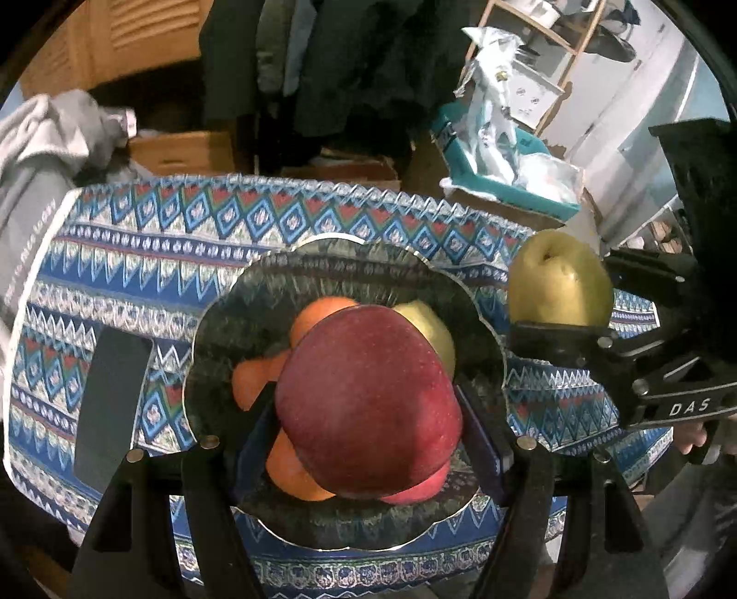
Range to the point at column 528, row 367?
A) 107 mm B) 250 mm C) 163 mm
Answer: B) 250 mm
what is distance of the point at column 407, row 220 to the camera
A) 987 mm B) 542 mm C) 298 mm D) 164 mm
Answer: C) 298 mm
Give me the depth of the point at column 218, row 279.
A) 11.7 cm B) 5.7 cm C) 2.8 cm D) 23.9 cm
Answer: D) 23.9 cm
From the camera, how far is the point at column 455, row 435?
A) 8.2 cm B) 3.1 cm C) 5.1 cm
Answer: A) 8.2 cm
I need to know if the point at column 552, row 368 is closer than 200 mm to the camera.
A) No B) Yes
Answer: A) No
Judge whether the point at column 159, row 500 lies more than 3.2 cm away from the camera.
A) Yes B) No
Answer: A) Yes
